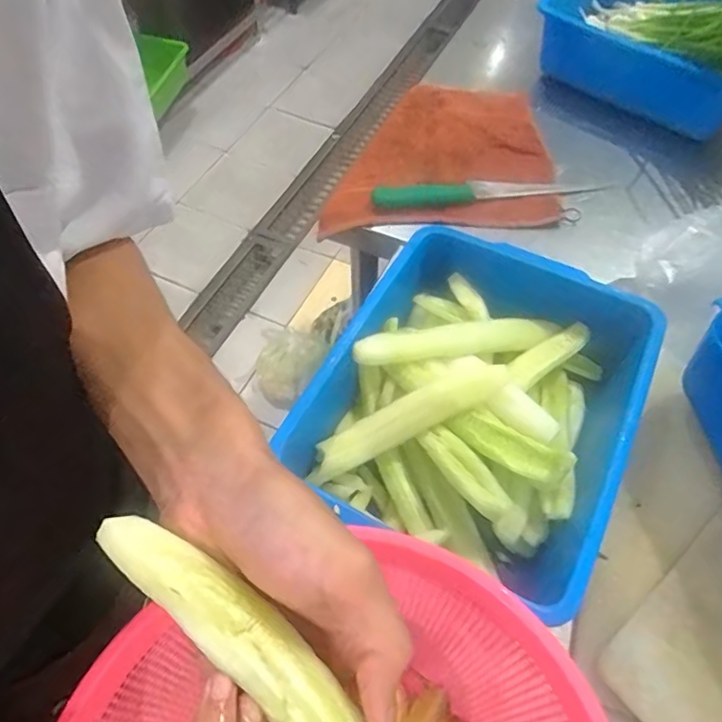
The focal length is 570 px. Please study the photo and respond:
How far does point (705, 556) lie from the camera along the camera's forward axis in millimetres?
449

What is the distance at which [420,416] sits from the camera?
489mm

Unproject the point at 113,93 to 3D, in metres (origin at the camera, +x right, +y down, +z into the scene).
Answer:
(-0.128, -0.138, 0.295)

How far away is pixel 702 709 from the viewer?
0.403m

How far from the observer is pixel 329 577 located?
0.199 m

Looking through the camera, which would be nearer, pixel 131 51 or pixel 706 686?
pixel 131 51

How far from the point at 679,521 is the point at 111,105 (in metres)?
0.500

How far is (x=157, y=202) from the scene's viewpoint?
361mm

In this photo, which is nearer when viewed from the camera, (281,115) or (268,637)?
(268,637)

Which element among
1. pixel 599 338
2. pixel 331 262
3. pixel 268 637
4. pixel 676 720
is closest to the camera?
pixel 268 637

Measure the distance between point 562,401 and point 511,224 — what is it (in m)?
0.241

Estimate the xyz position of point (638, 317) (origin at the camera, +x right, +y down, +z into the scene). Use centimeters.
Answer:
(24.1, -3.8, 49.5)

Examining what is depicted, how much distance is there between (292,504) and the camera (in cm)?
21.3

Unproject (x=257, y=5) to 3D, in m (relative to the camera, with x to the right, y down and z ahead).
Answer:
(-0.416, -1.429, 2.296)

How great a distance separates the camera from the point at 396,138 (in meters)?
0.755

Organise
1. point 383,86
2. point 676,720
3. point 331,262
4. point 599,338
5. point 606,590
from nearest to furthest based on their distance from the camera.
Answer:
point 676,720
point 606,590
point 599,338
point 331,262
point 383,86

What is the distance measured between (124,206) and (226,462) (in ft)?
0.630

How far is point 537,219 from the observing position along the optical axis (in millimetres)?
678

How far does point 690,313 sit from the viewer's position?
1.826 ft

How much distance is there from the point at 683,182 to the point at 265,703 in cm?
74.5

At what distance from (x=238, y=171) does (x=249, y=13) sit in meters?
0.724

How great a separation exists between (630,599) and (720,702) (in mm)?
82

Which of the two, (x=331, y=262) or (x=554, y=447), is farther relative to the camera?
(x=331, y=262)
